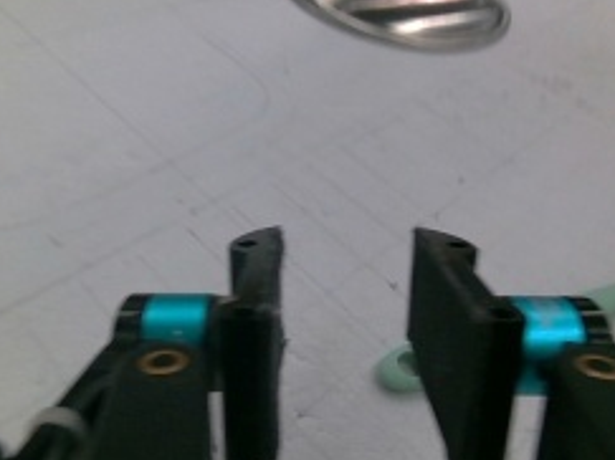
Can you tell if the spot at pixel (x=590, y=337) is more than 5 cm away from the camera?
Answer:
Yes.
Looking at this photo, what's the depth of the spot at pixel (x=332, y=82)?
Answer:
26.4 cm.
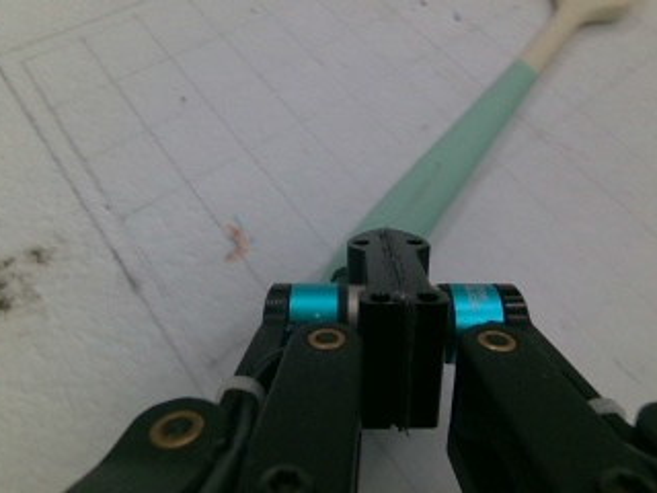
Can you tell if the spot at pixel (x=1, y=206) is more than 6 cm away from the camera?
Answer:
Yes.
Looking at this photo, what's the depth of the spot at pixel (x=161, y=128)?
Answer:
13.3 cm.
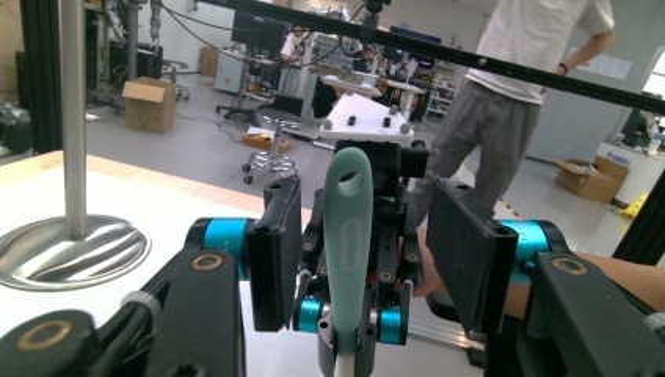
Can you tell if the spot at pixel (x=559, y=112) is more than 900 cm away from the camera?
Answer:
No.
Looking at this photo, what's the depth of the spot at pixel (x=165, y=71)?
Answer:
373.8 cm.
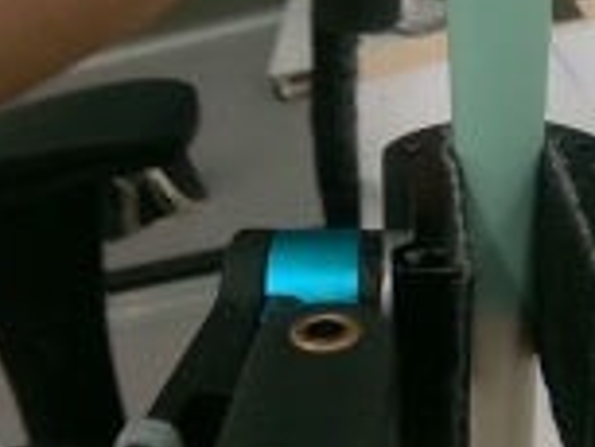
Can you tell if the spot at pixel (x=44, y=40) is more than 74 cm away from the camera?
Answer:
No.
Looking at this photo, what's the depth of the spot at pixel (x=309, y=262)?
Answer:
9.0 cm.
